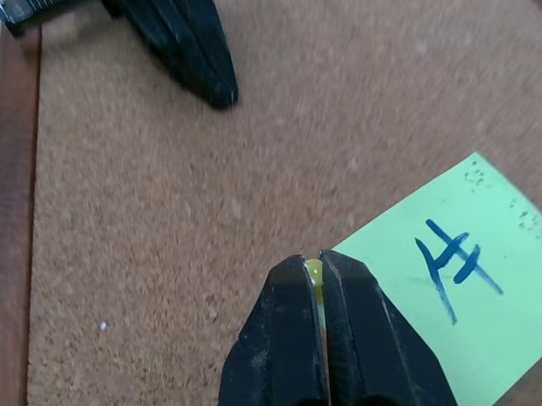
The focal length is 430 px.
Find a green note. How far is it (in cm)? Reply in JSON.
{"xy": [503, 303], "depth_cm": 11.5}
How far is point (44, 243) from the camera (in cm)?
14.3
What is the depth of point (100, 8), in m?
0.212
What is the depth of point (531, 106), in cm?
18.9
